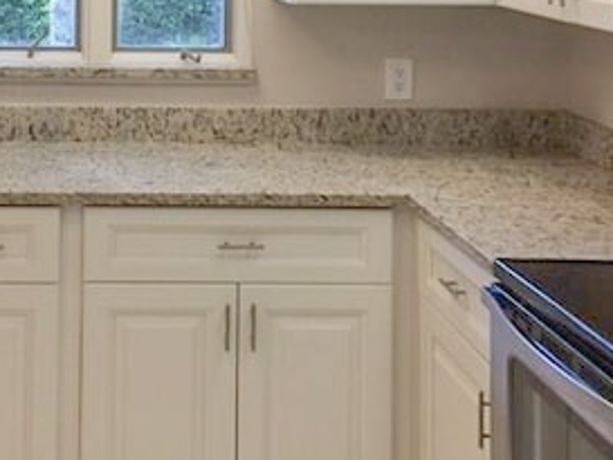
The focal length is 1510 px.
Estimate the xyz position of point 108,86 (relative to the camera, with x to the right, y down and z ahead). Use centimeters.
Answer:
(-53, -39, 406)

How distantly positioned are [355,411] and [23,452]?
77cm

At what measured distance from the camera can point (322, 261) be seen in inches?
137

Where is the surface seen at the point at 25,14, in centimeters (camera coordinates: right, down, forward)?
(-76, -59, 404)

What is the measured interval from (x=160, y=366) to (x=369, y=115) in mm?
1048

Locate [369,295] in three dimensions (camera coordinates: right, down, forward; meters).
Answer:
(0.14, 0.15, 3.49)

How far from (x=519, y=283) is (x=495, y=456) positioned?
37cm

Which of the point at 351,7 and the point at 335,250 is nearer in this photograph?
the point at 335,250

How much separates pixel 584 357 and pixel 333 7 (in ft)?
6.71

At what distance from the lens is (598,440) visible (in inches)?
88.1

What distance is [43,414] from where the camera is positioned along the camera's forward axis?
11.3 ft

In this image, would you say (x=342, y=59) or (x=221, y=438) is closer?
(x=221, y=438)

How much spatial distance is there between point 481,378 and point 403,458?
659mm

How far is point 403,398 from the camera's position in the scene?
353 centimetres

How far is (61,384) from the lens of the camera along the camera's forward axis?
11.3ft

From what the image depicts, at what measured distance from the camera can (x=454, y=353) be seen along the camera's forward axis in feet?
10.4

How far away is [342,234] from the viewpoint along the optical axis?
11.4ft

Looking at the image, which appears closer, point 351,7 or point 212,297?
point 212,297

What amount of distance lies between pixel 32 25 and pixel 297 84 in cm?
74

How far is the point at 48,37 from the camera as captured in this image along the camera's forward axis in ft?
13.3

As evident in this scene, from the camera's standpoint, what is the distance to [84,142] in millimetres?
4026
